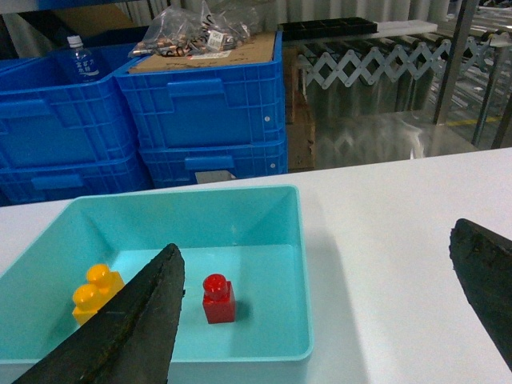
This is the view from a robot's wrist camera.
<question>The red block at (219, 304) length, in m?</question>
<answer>It measures roughly 0.055 m.</answer>
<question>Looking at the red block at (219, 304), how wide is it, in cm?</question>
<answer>About 3.6 cm.</answer>
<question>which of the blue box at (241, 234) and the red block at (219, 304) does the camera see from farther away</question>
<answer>Probably the blue box.</answer>
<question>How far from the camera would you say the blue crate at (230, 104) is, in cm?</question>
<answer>About 62.9 cm from the camera.</answer>
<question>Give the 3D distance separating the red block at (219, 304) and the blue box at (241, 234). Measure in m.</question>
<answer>Estimated: 0.133 m.</answer>
